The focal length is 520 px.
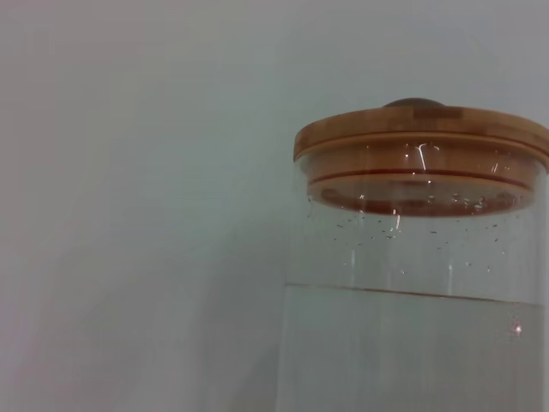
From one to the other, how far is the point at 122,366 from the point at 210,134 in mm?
189

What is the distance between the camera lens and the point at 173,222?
1.331 feet

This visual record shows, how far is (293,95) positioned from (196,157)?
9.8 cm

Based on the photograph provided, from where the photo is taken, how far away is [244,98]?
0.43 metres

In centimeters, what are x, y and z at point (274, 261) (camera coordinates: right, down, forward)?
(0.4, 4.2, 41.2)

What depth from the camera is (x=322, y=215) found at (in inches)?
11.57

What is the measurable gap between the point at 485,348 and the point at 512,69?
0.31 m

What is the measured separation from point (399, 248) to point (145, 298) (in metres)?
0.21

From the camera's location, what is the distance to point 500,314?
265mm

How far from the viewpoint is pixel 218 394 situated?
38.9 cm

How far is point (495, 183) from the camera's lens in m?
0.26

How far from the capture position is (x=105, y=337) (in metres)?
0.38

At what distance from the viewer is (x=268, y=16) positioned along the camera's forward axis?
45.0cm

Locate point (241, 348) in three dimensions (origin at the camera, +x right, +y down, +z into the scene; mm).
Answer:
(-21, 107, 397)

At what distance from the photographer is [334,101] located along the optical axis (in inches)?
17.49

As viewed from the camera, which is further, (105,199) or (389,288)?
(105,199)

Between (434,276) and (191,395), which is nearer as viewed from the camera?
(434,276)

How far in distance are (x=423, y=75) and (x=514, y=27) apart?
0.10 meters

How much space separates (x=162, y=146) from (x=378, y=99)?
0.19 metres

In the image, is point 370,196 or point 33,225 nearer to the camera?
point 370,196

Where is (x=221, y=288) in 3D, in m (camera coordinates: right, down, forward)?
(-0.036, 0.062, 0.402)
